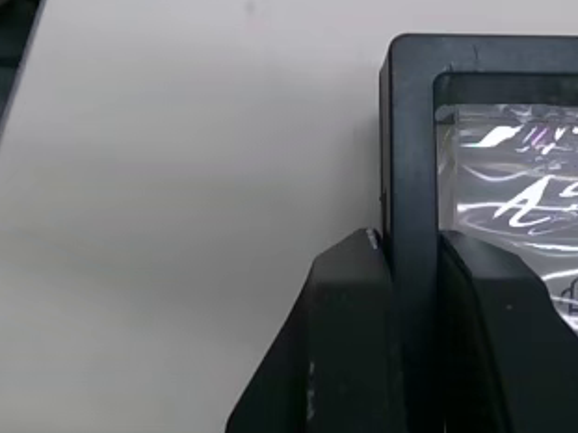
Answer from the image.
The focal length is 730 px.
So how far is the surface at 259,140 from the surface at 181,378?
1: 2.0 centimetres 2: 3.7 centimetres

2

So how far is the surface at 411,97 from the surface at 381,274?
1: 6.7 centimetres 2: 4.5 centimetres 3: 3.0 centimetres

3

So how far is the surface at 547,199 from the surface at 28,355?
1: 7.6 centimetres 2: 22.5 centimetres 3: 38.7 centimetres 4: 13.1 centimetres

1

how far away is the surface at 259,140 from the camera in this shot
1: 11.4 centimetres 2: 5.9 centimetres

1

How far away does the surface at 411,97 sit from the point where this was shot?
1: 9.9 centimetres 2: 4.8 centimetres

1

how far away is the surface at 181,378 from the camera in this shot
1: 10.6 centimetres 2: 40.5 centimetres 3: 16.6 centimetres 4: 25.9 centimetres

1

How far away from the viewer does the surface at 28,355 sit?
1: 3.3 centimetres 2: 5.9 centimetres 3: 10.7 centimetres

3

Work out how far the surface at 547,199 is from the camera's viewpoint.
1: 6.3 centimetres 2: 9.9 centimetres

2

